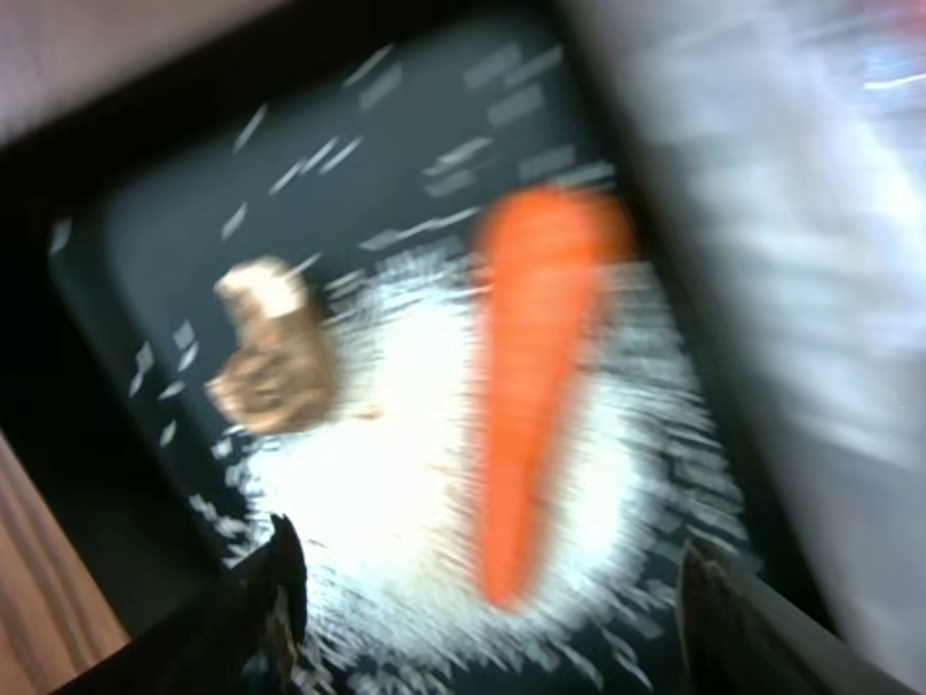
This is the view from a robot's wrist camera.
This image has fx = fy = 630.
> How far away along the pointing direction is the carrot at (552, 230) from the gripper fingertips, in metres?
0.097 m ahead.
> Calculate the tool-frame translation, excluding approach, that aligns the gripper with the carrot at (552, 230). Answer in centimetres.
You'd move 1.6 cm right and 2.6 cm up.
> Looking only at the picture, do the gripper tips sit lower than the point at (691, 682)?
No.
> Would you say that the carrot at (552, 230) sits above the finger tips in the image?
Yes.
